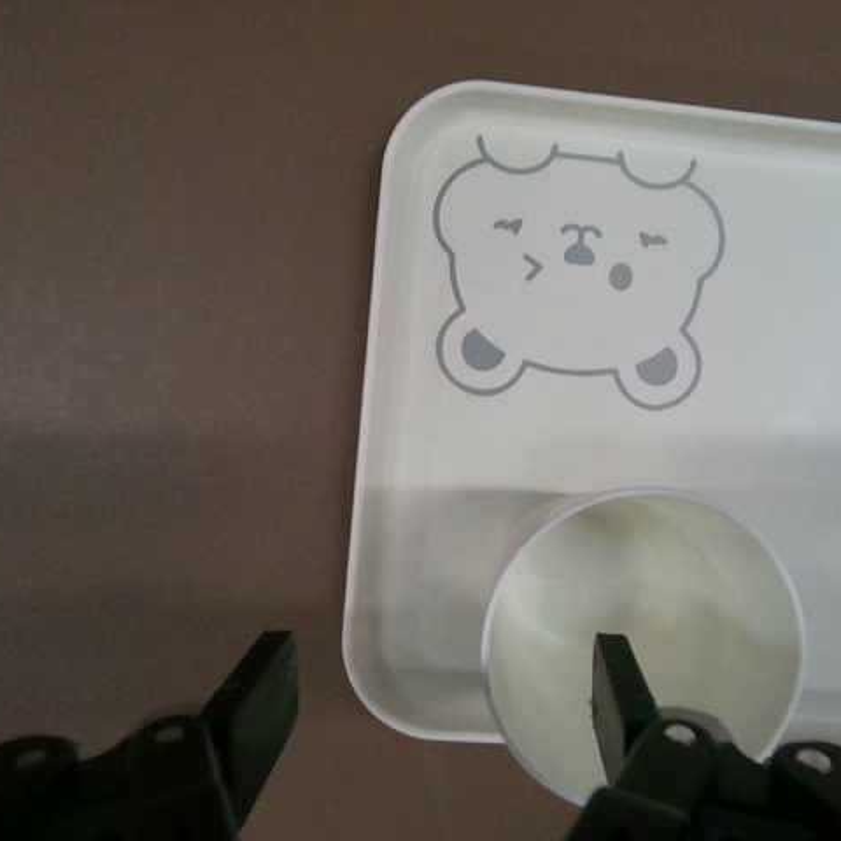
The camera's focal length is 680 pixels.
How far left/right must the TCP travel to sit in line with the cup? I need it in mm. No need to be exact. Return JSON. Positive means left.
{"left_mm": -68}
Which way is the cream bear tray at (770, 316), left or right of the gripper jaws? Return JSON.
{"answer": "right"}
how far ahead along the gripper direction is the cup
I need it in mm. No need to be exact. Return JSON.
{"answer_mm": 76}
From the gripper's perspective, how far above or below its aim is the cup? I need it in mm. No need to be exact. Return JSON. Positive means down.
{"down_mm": -7}
